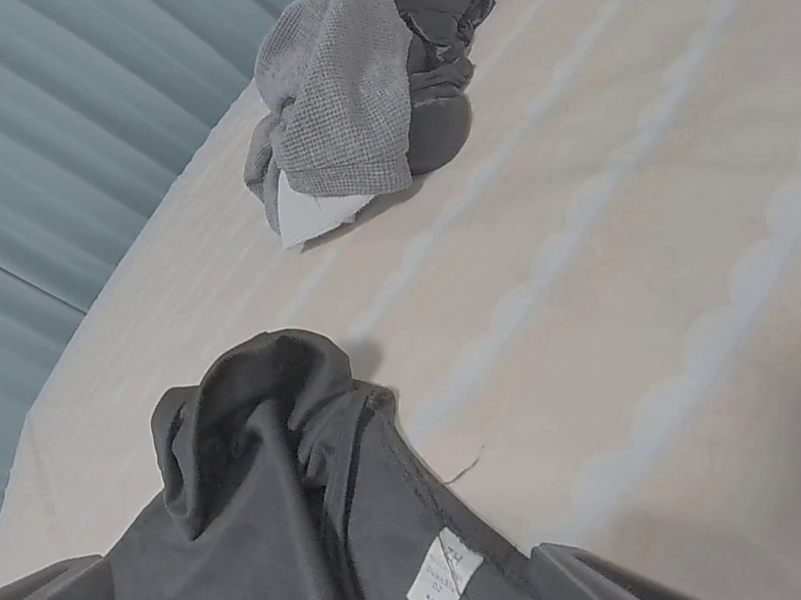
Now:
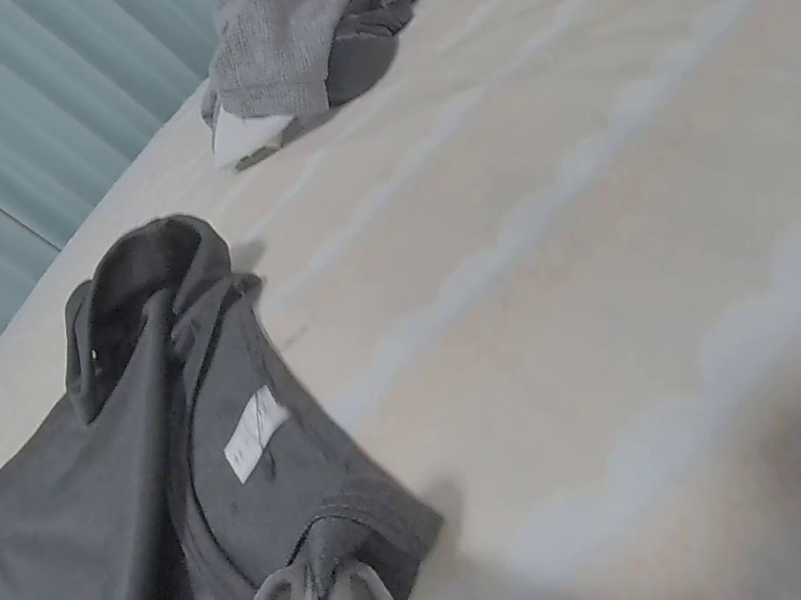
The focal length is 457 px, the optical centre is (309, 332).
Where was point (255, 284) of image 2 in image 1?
[388, 399]
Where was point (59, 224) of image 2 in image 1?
[75, 284]
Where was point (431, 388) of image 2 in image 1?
[648, 534]
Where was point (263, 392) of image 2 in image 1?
[447, 535]
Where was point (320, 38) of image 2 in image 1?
[396, 107]
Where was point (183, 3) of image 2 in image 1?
[178, 51]
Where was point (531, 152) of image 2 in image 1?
[694, 262]
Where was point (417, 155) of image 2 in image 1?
[554, 253]
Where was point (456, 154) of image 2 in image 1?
[604, 256]
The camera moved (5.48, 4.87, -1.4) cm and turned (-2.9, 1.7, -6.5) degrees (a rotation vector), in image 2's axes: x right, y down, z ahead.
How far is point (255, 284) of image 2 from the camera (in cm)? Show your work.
Match in image 1: (388, 399)
Lens distortion: small
With the camera's turn undone = (388, 399) rotated by (2.9, -1.7, 6.5) degrees = (367, 383)
Shift in x = 367 - 255 = 112 px
Pixels from centre = 367 - 309 = 58 px
Depth = (focal length * move right - pixels from centre * move ahead) / shift = (457 * 5.48 - 58 * (-1.4)) / 112 = (2504.36 - (-81.2)) / 112 = 2585.56 / 112 = 23.1 cm
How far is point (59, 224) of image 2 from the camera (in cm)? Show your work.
Match in image 1: (75, 284)
Lens distortion: too large to triangulate
Depth: about 147.9 cm
